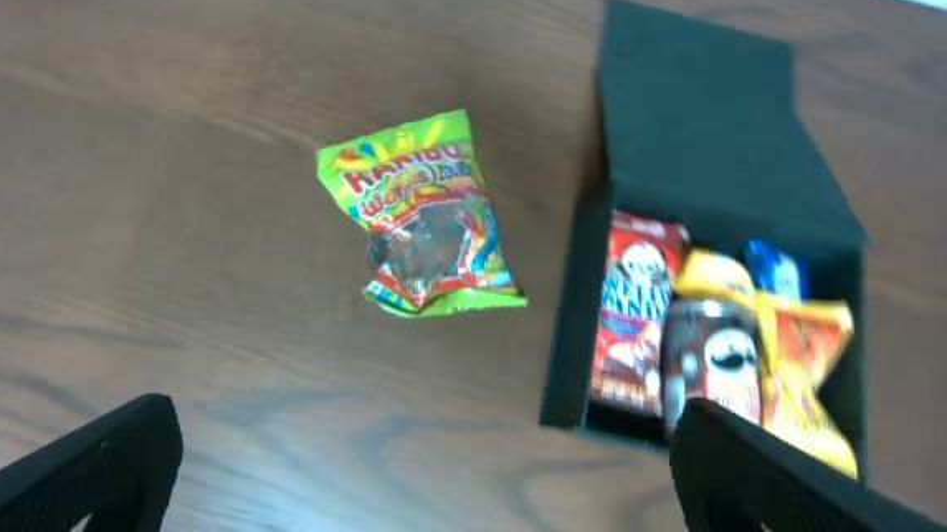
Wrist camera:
To push the blue packet at (x=775, y=270) aside, should the gripper travel along the left or right part of the frame? -> Right
Moving the box at (x=713, y=159) the greatest distance sideways to touch a side border, which border, left or right, would it touch? -> Left
What sign is the box at (x=713, y=159)'s horizontal offset from centre if rightward counts as positive, negative or positive? -> Positive
